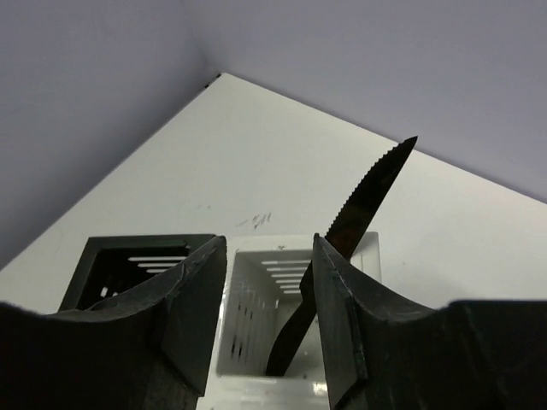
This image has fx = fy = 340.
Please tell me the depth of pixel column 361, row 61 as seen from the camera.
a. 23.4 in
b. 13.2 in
b.
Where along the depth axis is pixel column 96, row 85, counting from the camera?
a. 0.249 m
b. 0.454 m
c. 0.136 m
b.
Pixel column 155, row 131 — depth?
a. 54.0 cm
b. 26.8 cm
a.
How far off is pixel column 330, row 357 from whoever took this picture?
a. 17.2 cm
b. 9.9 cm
b.
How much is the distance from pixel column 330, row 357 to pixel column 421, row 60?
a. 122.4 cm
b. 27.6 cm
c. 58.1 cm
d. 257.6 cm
b.
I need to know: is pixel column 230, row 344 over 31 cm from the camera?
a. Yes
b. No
b.
